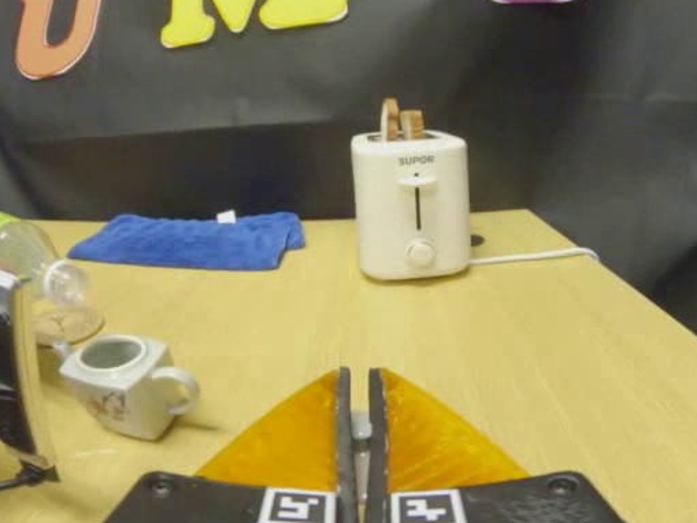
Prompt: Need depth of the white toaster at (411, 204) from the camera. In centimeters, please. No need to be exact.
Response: 47 centimeters

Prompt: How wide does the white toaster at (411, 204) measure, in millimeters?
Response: 121 millimeters

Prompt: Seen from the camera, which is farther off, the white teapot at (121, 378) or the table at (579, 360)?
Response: The table

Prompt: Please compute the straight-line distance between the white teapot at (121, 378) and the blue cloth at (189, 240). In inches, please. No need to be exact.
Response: 18 inches

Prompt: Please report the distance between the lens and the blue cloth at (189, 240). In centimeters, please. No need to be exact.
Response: 64 centimeters

